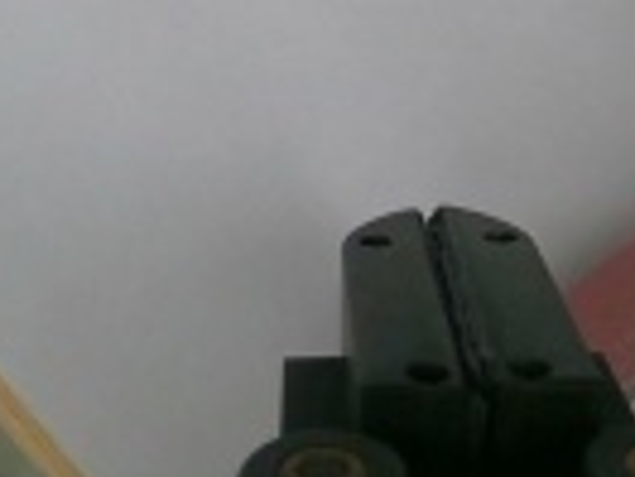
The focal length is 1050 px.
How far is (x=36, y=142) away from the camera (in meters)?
0.155

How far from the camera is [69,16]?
0.491 ft

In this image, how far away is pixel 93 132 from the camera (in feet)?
0.507

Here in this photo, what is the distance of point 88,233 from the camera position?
0.159 metres

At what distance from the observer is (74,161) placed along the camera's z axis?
156mm

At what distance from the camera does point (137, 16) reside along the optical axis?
0.490ft

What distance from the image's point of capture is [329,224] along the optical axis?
0.159 meters
